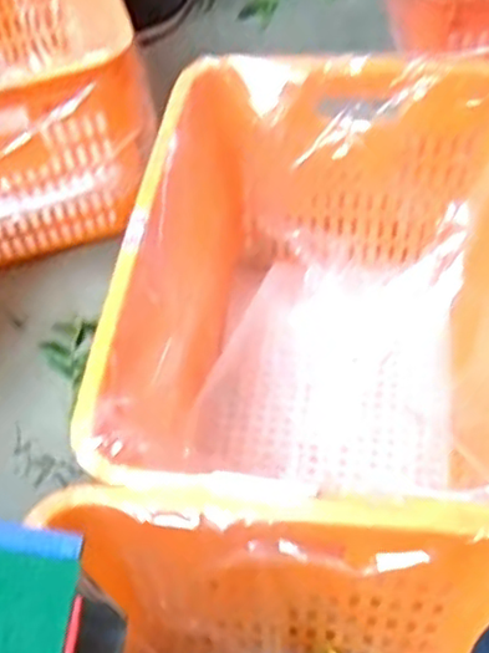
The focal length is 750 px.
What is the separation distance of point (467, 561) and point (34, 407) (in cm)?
60.1

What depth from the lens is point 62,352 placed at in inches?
38.38

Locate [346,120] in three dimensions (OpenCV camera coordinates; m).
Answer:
(0.109, -0.211, 0.867)

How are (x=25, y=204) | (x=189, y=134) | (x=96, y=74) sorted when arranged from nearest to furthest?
(x=189, y=134)
(x=96, y=74)
(x=25, y=204)

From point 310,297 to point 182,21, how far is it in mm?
708

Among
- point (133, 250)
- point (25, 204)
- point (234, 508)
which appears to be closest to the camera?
point (234, 508)

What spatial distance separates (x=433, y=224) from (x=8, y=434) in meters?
0.579

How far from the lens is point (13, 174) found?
0.984m

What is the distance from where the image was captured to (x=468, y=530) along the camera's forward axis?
50.2 centimetres

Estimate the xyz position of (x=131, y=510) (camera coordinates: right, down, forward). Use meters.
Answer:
(-0.082, 0.133, 0.525)

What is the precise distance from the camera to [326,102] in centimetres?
87.4

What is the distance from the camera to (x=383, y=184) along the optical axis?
943 millimetres

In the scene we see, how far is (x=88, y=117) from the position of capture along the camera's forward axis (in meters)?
0.968

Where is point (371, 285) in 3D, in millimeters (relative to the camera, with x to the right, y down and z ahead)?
(163, -46, 999)

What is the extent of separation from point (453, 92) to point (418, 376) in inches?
11.86

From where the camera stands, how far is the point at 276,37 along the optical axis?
1497mm

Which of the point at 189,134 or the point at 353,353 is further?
the point at 353,353

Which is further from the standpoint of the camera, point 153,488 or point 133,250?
point 133,250

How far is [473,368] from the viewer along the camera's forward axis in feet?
2.397

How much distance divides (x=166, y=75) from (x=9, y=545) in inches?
50.56

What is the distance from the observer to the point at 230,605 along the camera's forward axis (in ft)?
2.041

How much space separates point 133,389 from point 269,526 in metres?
0.189
